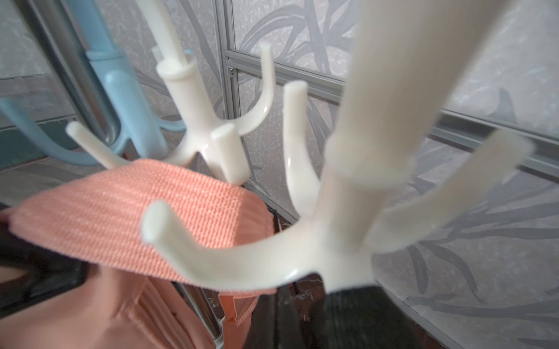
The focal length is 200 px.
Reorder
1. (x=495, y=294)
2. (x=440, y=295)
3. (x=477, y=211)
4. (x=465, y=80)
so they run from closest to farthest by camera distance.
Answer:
(x=465, y=80) → (x=477, y=211) → (x=495, y=294) → (x=440, y=295)

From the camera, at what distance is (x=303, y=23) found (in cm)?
35.7

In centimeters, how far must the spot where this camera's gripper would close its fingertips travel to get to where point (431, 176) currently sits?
35.3

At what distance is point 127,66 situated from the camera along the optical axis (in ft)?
0.310

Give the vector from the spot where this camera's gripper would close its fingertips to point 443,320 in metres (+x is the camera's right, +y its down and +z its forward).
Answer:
(0.364, 0.239, 0.323)

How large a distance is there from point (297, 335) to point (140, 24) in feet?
1.683

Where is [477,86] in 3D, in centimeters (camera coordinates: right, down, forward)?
(25.7, -10.5, 24.6)

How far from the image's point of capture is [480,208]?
0.976ft

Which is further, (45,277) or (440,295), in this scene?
(440,295)

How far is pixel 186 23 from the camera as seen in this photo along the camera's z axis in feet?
1.390

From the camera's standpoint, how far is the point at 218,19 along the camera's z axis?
0.446 m

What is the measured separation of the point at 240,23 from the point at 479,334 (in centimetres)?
77.7

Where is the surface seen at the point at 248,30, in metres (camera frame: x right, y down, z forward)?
(-0.056, -0.308, 0.445)

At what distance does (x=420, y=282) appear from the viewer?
0.420 metres

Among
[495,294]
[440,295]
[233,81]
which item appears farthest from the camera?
[233,81]

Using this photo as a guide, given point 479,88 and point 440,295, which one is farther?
point 440,295

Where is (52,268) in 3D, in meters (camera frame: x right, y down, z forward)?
(-0.083, 0.033, 0.073)

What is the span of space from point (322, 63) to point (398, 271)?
45.1 cm

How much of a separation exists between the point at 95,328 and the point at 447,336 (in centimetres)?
62.2

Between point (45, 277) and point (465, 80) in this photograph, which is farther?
point (465, 80)

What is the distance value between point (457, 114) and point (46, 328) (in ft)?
1.281

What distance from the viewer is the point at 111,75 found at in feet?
0.293

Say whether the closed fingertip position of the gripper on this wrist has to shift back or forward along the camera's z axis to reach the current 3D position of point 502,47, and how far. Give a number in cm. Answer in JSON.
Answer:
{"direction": "forward", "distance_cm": 12.6}

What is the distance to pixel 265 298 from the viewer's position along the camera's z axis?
0.254ft

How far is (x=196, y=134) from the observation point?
9.0 cm

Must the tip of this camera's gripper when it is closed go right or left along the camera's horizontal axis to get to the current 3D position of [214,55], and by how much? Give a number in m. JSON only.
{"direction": "left", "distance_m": 0.148}

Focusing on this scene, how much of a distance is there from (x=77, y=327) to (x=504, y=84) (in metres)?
0.419
